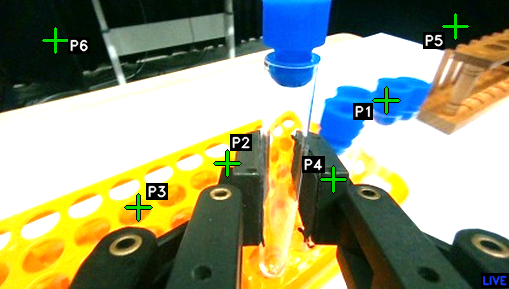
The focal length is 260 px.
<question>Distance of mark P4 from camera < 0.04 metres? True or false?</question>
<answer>False.</answer>
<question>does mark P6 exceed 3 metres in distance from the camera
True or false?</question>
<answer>False.</answer>
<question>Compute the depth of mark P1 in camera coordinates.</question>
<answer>0.118 metres.</answer>
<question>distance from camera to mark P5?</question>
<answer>0.850 metres.</answer>
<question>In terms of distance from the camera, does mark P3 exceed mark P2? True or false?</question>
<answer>False.</answer>
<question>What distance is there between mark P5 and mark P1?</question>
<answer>1.017 metres.</answer>
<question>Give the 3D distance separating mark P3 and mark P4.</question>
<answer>0.130 metres.</answer>
